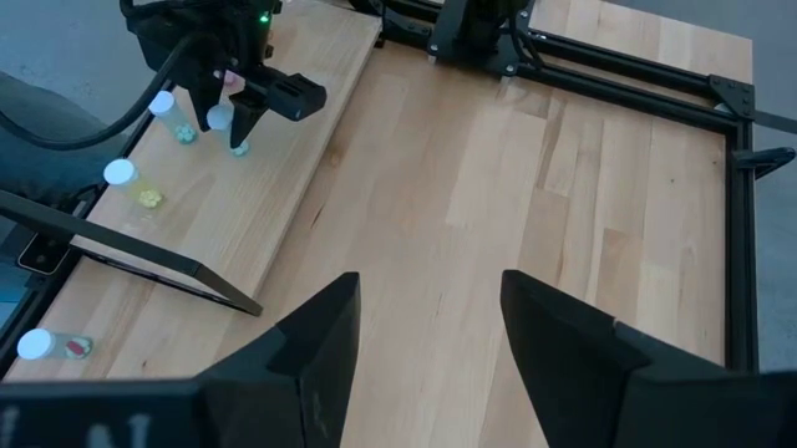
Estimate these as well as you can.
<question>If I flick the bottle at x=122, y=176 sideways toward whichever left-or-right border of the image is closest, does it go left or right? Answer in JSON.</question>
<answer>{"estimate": "left"}</answer>
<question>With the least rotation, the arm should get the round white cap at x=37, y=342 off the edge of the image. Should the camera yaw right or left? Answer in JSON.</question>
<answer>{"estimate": "right"}</answer>
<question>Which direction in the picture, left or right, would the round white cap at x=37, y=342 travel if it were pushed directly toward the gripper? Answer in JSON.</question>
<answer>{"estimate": "right"}</answer>
